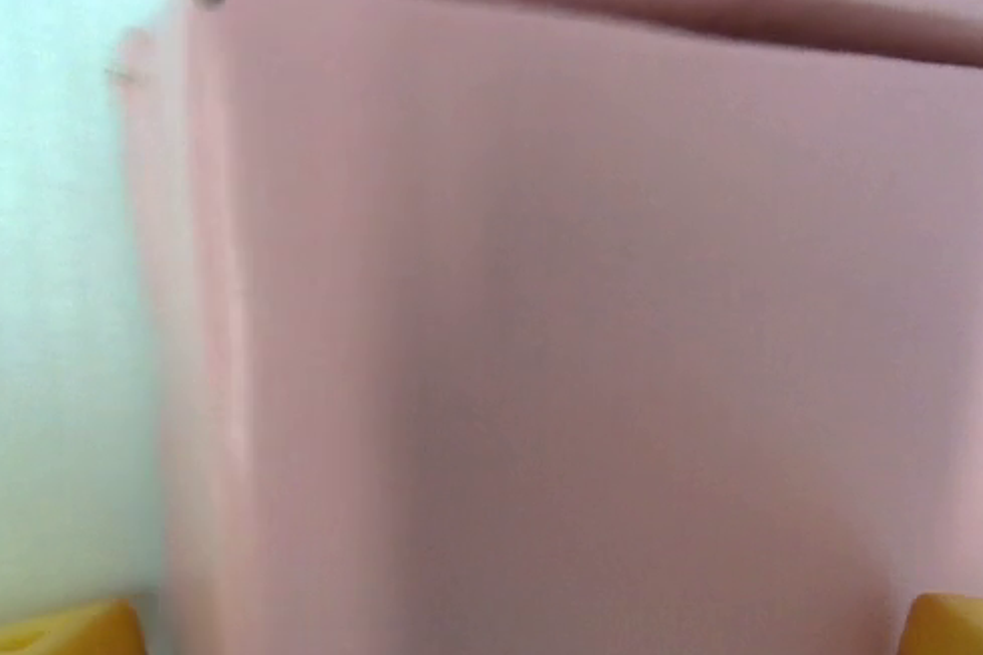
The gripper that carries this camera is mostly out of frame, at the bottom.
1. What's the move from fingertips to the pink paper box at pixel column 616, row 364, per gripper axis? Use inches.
right 0.4 inches; up 1.3 inches; forward 0.3 inches
